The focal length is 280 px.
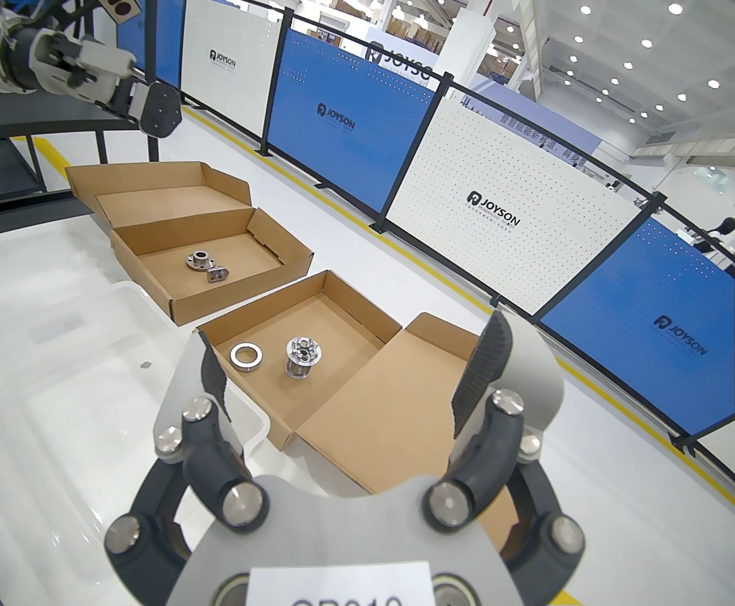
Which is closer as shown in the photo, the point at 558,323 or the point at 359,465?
the point at 359,465

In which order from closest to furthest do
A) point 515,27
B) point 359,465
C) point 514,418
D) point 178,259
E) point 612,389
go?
point 514,418 → point 359,465 → point 178,259 → point 612,389 → point 515,27

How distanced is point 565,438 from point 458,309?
1.340ft

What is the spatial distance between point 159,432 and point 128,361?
40.1 cm

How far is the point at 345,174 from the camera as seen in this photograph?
1188 millimetres

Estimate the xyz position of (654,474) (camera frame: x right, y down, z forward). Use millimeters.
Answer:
(733, 429, 634)

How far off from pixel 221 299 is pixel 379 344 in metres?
0.30

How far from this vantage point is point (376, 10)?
7.051 feet

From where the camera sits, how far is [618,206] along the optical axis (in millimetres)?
763

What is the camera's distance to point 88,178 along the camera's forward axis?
1.511ft

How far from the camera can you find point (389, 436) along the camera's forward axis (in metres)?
0.35

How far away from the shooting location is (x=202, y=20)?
115.4 centimetres

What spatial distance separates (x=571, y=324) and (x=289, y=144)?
1349mm

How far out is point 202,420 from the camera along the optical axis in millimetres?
76

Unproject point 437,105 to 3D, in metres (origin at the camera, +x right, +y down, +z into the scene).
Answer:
(0.255, -0.674, 0.921)

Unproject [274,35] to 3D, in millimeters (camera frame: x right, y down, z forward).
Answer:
(-369, -1123, 1084)

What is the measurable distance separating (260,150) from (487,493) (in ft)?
5.05

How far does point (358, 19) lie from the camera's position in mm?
2111

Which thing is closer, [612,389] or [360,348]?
[360,348]

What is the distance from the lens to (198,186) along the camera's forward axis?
633mm

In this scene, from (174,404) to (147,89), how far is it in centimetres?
32.9

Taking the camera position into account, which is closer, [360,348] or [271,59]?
[360,348]

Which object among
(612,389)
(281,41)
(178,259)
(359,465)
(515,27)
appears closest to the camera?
(359,465)
